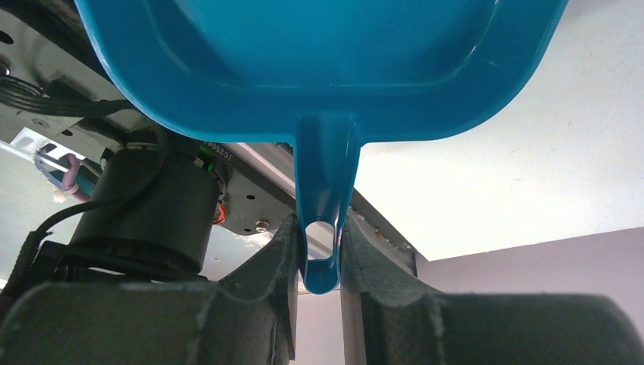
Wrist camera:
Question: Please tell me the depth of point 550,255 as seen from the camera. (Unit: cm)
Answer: It's about 32.5 centimeters away.

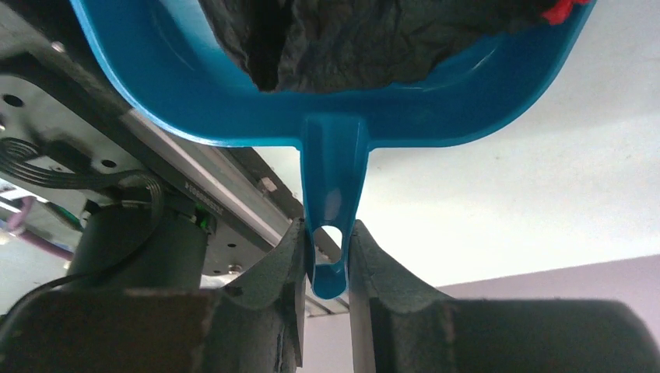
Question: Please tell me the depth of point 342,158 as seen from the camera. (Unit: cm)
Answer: It's about 10.9 centimeters away.

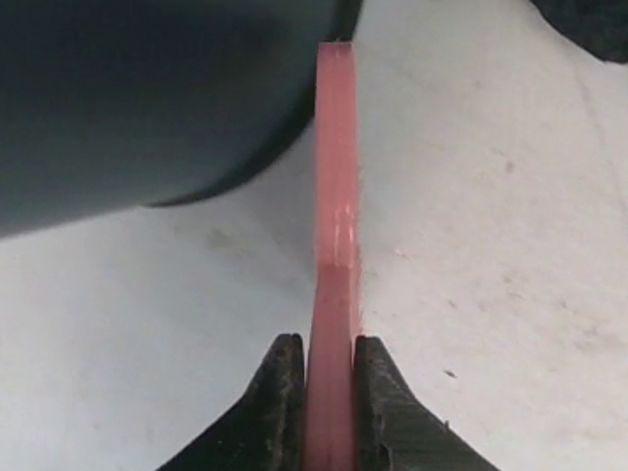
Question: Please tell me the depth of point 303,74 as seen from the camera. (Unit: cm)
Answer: It's about 29.0 centimeters away.

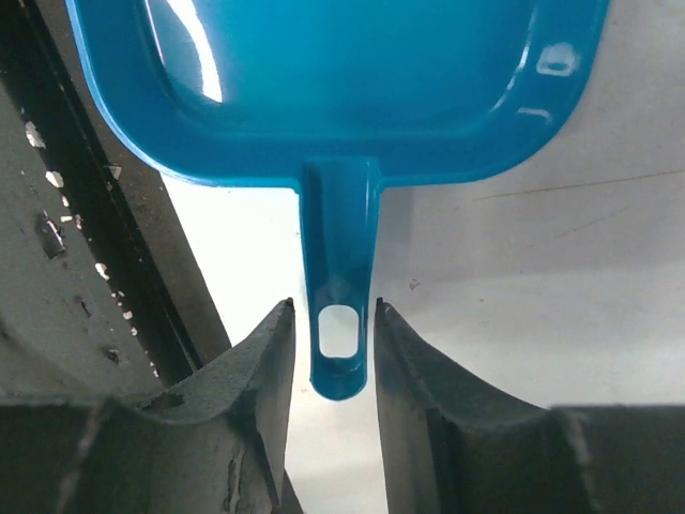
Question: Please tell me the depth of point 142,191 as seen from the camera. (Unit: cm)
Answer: It's about 14.7 centimeters away.

